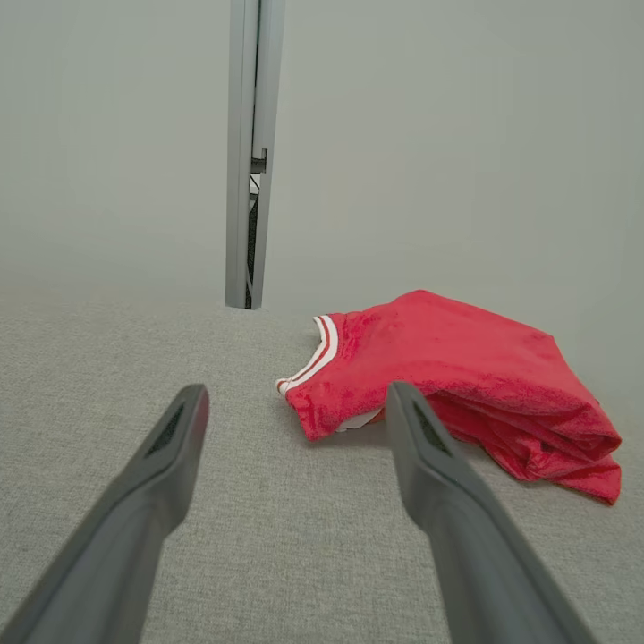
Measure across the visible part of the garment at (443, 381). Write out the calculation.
Physical size ≈ 19.4 cm
Endpoints: (315, 354), (609, 417)
Size in pixels = √((609 - 315)² + (417 - 354)²) = 301 px
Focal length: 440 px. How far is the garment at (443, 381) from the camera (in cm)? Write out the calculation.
Distance = focal length × physical size / size in pixels = 440 × 19.4 / 301 = 28.4 cm
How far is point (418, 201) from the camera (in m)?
0.699
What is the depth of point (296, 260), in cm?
76.2
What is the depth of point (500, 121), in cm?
63.9
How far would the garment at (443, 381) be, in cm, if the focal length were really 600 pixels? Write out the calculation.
Distance = focal length × physical size / size in pixels = 600 × 19.4 / 301 = 38.7 cm
